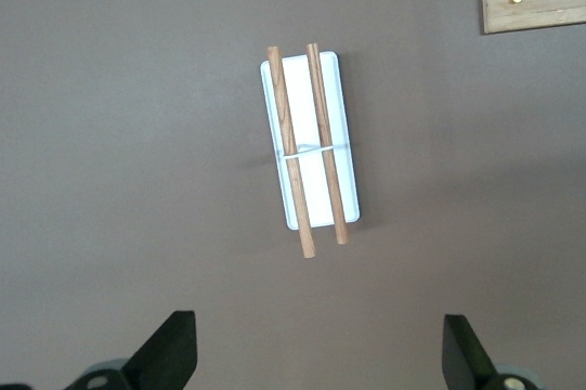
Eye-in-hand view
How far forward of the tool tip is the wooden strip at [274, 52], along the tool axis?
A. 0.13 metres B. 0.20 metres C. 0.45 metres D. 0.30 metres
Answer:
D.
My hand camera: how far up or down to the wooden strip at [274, 52] from my aim?
A. up: 0.17 metres B. down: 0.17 metres
Answer:
A.
so is the wooden strip at [274, 52] left of the tool tip or what
A. No B. Yes
Answer:
B.
